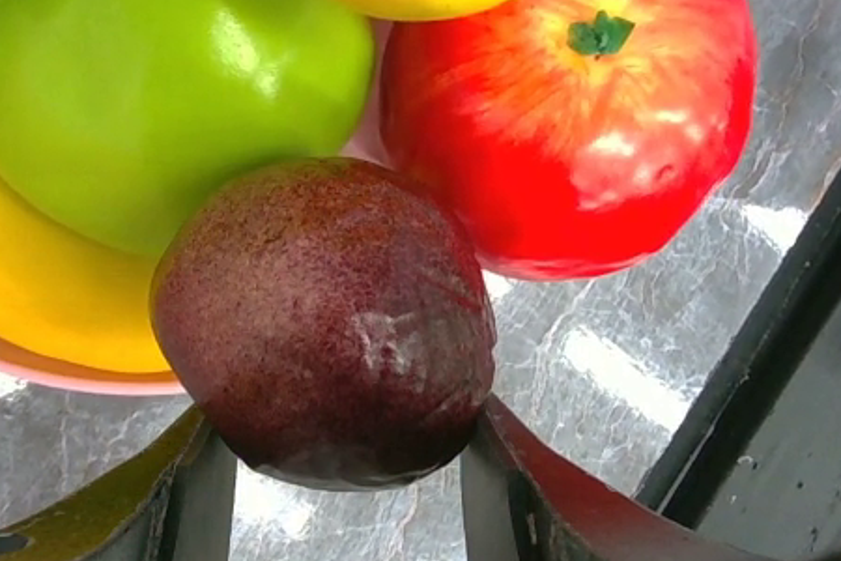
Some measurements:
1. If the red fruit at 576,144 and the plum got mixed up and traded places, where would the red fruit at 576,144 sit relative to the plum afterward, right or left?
Left.
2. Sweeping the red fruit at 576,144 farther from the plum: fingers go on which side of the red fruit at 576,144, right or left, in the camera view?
Left.
